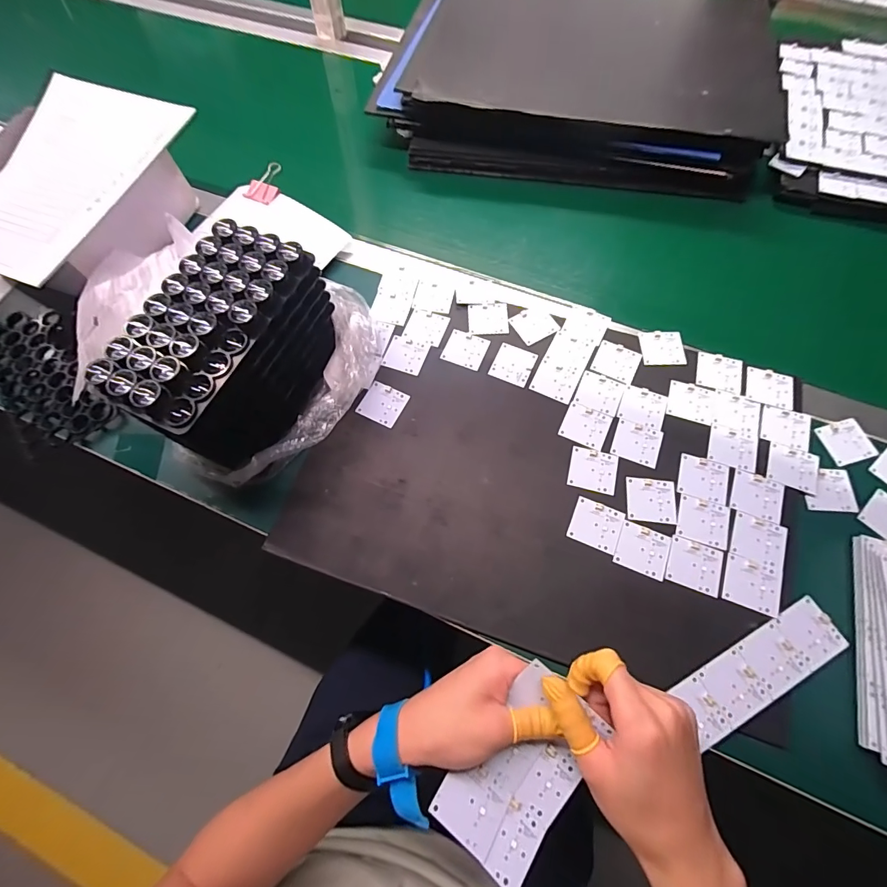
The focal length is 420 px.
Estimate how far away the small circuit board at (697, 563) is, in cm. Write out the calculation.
Endpoints: (668, 557), (721, 576)
Actual span ~ 5.4 cm
Span in the image = sqrt((721 - 668)**2 + (576 - 557)**2) = 56 px
Distance from the camera = focal length * actual span / span in the image = 420 * 5.4 / 56 = 40.5 cm
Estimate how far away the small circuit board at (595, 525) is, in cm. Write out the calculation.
Endpoints: (572, 516), (620, 534)
Actual span ~ 5.1 cm
Span in the image = sqrt((620 - 572)**2 + (534 - 516)**2) = 51 px
Distance from the camera = focal length * actual span / span in the image = 420 * 5.1 / 51 = 42.0 cm
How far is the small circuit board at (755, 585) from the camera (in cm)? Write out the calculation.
Endpoints: (723, 575), (780, 597)
Actual span ~ 5.7 cm
Span in the image = sqrt((780 - 723)**2 + (597 - 575)**2) = 61 px
Distance from the camera = focal length * actual span / span in the image = 420 * 5.7 / 61 = 39.2 cm
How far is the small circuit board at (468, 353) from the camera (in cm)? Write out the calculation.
Endpoints: (445, 344), (484, 357)
Actual span ~ 4.9 cm
Span in the image = sqrt((484 - 445)**2 + (357 - 344)**2) = 41 px
Distance from the camera = focal length * actual span / span in the image = 420 * 4.9 / 41 = 50.2 cm
